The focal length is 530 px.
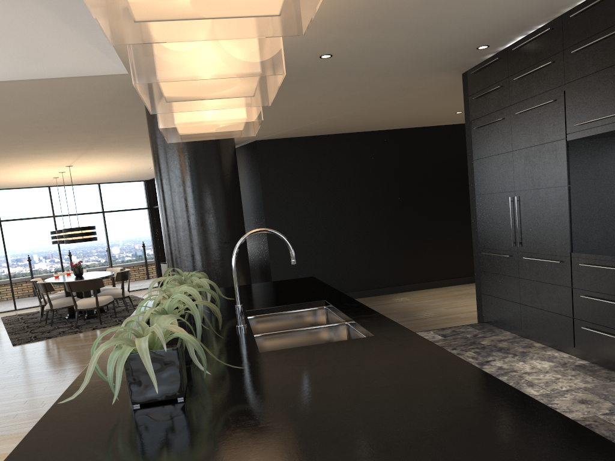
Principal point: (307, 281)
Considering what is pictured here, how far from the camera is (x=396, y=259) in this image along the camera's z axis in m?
8.99

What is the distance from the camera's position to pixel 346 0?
310cm

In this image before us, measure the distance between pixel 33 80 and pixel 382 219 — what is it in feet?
19.4

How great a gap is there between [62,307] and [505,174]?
7699 millimetres

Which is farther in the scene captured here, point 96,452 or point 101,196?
point 101,196

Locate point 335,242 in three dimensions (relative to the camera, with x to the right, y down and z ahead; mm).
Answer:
(463, -648, 8784)

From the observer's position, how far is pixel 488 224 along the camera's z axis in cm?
510

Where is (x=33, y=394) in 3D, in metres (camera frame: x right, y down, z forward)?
(-2.78, 1.14, 5.38)

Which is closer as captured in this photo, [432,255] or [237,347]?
[237,347]

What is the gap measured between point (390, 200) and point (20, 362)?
5.99 meters

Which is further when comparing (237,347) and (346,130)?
(346,130)

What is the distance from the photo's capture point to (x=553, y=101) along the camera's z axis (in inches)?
154

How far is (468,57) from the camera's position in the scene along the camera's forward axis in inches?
185

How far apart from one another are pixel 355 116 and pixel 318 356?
596 centimetres

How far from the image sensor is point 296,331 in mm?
2315

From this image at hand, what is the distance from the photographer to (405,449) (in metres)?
1.02

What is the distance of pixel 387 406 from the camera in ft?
4.07

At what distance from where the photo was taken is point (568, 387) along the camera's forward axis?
348cm

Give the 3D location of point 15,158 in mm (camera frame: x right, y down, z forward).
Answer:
(-4217, -1781, 7667)

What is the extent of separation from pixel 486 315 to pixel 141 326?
14.8ft

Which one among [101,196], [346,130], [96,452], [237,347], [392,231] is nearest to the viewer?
[96,452]

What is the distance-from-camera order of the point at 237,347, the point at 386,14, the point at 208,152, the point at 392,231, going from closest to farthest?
the point at 237,347, the point at 386,14, the point at 208,152, the point at 392,231

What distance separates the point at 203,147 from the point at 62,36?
4.31 ft
